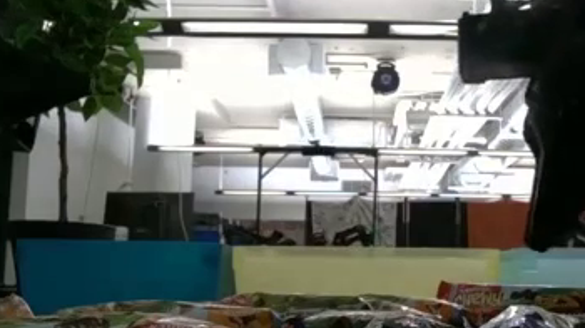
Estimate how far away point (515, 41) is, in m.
0.29
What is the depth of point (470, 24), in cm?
29.4
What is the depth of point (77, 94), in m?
0.40
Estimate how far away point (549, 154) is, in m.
0.29
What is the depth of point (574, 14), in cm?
29.4
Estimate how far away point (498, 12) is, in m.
0.29
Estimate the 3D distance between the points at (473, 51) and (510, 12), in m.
0.03
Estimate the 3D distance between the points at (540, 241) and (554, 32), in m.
0.11
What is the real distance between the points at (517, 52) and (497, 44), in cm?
1.8
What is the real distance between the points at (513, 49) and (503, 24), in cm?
2.1
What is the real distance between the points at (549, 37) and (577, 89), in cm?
7.7
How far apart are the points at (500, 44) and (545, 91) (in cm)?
6.8
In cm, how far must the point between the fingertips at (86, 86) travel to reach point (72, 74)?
1.2
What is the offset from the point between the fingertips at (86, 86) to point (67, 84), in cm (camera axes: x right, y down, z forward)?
-0.9, 0.1, -0.9
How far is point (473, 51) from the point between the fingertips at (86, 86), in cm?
28.1
